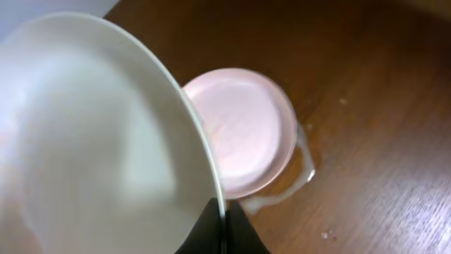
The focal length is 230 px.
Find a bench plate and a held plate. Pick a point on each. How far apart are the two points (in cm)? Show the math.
Bench plate: at (243, 130), depth ~ 33.1 cm
Held plate: at (92, 142), depth ~ 12.0 cm
Offset across the image ~ 9.8 cm
Depth offset = 33.1 - 12.0 = 21.1 cm
Straight-line distance = sqrt(offset across the image**2 + depth offset**2) = sqrt(9.8**2 + 21.1**2) = 23.3 cm
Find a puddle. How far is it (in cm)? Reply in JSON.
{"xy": [296, 185], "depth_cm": 30.3}
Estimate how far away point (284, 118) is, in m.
0.32
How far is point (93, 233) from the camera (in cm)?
12.9
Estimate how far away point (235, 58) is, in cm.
37.4
